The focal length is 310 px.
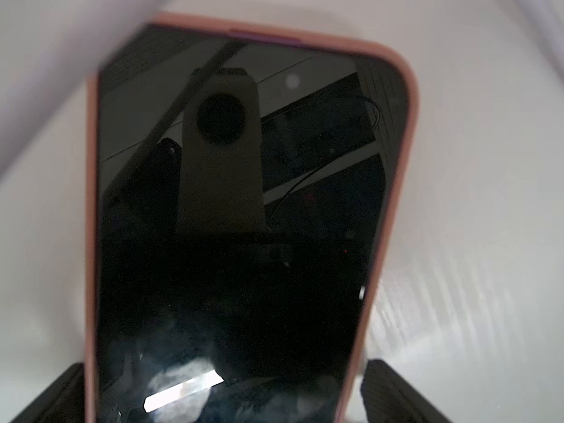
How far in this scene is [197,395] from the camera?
8.6 cm

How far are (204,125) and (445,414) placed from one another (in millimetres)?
117

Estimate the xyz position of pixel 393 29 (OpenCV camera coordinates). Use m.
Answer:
(0.027, -0.042, 0.081)

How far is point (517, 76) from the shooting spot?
0.296 feet

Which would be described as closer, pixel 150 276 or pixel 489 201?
pixel 150 276

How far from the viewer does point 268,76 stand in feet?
0.241

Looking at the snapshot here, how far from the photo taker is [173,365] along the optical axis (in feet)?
0.272

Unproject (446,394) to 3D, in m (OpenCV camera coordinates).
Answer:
(0.052, 0.056, 0.113)

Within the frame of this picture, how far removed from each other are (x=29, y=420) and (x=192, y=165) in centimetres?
6.4

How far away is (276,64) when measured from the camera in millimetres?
73

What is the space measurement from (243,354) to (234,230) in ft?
0.111

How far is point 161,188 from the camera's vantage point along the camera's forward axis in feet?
0.242

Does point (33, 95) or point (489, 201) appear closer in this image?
point (33, 95)

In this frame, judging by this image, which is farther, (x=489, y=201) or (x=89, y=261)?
(x=489, y=201)

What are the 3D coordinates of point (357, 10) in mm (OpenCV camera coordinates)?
(17, -45, 78)

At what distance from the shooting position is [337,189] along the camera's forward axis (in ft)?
0.276

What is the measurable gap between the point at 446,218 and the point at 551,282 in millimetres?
40

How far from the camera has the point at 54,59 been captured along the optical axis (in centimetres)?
6.7

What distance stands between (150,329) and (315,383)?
0.050 metres

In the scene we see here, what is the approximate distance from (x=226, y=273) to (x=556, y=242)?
97 mm

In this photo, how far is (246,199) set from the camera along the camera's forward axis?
7.9 centimetres
